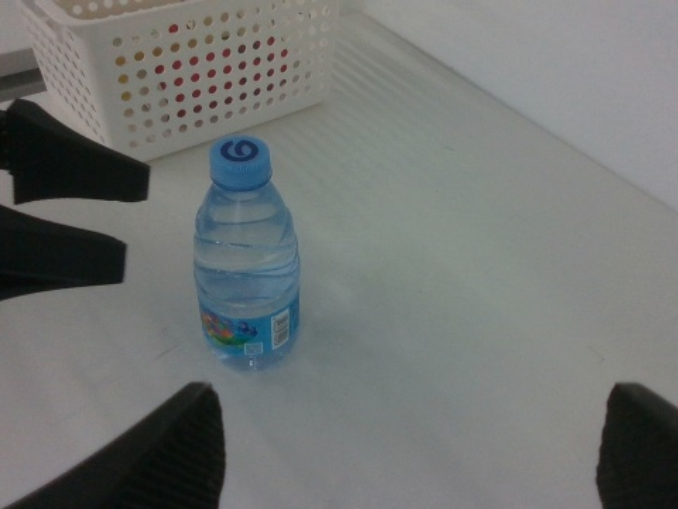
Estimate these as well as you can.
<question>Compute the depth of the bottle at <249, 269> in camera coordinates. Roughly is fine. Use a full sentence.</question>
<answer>The bottle at <249, 269> appears at a camera distance of 37 cm.</answer>
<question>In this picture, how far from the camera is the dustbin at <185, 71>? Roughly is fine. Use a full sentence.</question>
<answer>The camera is separated from the dustbin at <185, 71> by 56 cm.</answer>
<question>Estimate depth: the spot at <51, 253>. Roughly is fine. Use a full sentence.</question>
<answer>From the viewpoint of this photo, the spot at <51, 253> is 28 cm away.</answer>
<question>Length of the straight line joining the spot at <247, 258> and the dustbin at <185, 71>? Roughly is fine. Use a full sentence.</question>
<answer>The 3D distance between the spot at <247, 258> and the dustbin at <185, 71> comes to 26 cm.</answer>
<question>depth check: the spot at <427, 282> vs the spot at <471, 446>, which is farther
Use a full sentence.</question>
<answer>Of the spot at <427, 282> and the spot at <471, 446>, the more remote from the camera is the spot at <427, 282>.</answer>
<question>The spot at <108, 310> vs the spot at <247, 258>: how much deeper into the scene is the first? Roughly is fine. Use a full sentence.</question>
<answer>The extra depth of the spot at <108, 310> over the spot at <247, 258> is 11 cm.</answer>
